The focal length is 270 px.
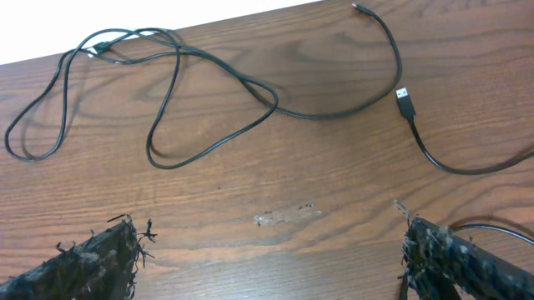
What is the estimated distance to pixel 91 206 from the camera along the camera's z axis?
1.182 feet

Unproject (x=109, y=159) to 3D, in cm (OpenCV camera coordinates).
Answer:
(-21.6, 1.5, 37.6)

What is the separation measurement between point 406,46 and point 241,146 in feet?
0.871

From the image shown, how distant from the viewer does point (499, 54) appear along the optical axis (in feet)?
1.156

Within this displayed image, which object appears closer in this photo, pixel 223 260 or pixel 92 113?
pixel 223 260

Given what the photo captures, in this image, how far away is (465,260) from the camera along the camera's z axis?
0.216 feet

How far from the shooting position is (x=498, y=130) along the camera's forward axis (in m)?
0.326

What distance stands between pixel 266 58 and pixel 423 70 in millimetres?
214

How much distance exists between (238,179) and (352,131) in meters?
0.159

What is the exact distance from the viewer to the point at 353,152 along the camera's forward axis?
0.339 metres

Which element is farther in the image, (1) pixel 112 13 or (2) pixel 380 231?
(1) pixel 112 13

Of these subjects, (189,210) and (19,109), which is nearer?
(189,210)

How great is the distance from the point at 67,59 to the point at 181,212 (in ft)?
1.045

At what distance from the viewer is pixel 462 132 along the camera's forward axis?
330 mm

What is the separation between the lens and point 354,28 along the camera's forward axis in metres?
0.387

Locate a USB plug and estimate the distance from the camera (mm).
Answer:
(405, 102), 341 mm

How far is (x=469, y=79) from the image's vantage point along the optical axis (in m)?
0.348

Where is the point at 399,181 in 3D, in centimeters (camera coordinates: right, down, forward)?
(16.2, 3.9, 32.4)
